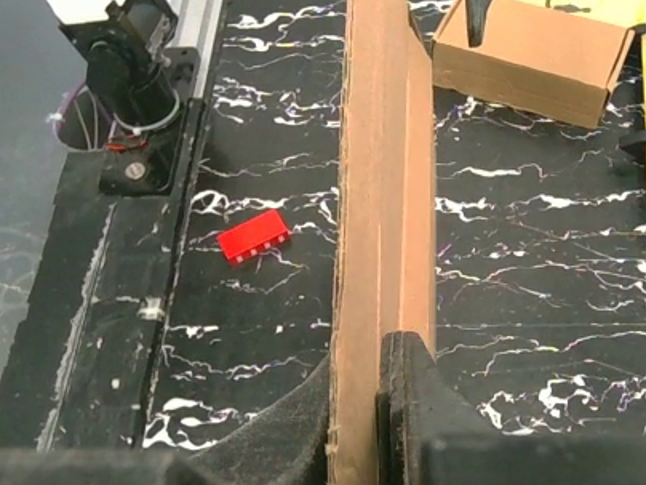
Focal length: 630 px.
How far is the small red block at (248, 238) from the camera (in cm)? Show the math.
True span ≈ 5.9 cm
Edge pixels: (222, 251), (283, 223)
Span in the image = sqrt((283 - 222)^2 + (251 - 223)^2) = 67 px
Distance = focal length * true span / span in the image = 630 * 5.9 / 67 = 55.5 cm
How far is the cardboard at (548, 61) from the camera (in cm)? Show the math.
True span ≈ 17.9 cm
Edge pixels: (438, 32), (615, 80)
Span in the image = sqrt((615 - 438)^2 + (80 - 32)^2) = 183 px
Distance = focal length * true span / span in the image = 630 * 17.9 / 183 = 61.6 cm
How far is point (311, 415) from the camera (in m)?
0.092
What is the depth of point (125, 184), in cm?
59.9
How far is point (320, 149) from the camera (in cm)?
62.4
